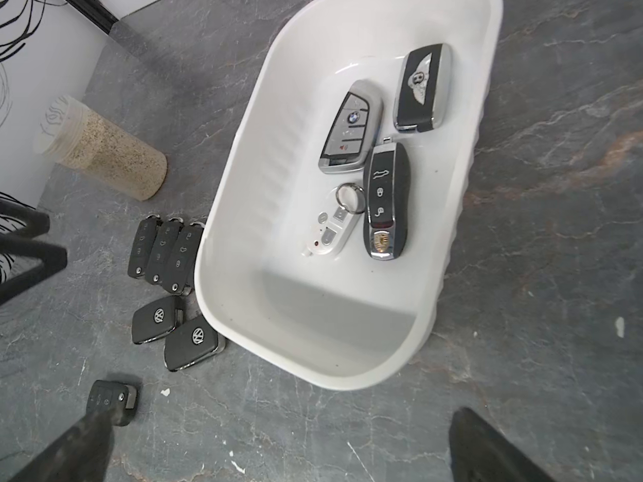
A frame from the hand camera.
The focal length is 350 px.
For someone standing behind the camera and facing the same way, is the black flip key at pixel (159, 317) to their left or right of the long black chrome-tipped car key at pixel (389, 170)? Format: JSON
Answer: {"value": "left"}
For 'the gripper does not have the long black chrome-tipped car key at pixel (389, 170) on its ___ side' to be accurate in the camera view, which word goes in the blank, left or right? Format: JSON
Answer: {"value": "left"}
